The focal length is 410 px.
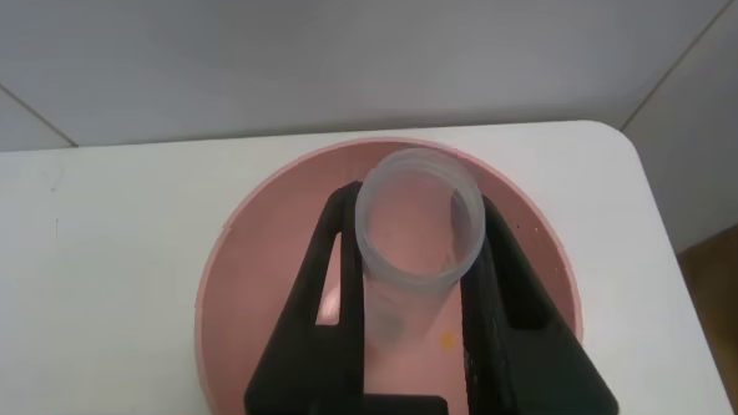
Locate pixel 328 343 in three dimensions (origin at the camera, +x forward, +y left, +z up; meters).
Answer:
(0.075, 0.008, -0.025)

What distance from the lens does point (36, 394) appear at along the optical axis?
21.6cm

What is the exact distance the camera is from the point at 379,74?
0.24m

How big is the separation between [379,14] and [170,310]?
0.20 metres

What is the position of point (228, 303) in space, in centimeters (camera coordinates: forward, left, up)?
(17.2, 6.0, -4.1)

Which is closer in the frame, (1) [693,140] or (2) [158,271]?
(2) [158,271]

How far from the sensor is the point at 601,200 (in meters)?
0.25

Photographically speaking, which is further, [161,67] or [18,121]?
[18,121]

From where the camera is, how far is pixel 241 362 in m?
0.17

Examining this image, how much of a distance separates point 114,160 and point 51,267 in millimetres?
79

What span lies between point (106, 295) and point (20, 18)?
149 mm

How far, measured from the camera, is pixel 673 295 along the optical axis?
8.78 inches

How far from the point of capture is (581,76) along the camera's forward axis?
0.833 feet

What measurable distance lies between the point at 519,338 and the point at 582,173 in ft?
0.72

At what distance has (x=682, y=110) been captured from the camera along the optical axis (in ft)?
0.97

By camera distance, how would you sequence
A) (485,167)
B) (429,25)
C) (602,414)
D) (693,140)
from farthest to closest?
(693,140)
(429,25)
(485,167)
(602,414)

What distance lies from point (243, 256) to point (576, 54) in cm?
21.7

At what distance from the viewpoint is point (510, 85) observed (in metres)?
0.26

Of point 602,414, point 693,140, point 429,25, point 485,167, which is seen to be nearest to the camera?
point 602,414

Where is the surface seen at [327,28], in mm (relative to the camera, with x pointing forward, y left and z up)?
(209, 21, 92)

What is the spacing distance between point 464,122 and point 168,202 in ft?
0.68

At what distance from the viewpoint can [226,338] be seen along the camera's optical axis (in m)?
0.17
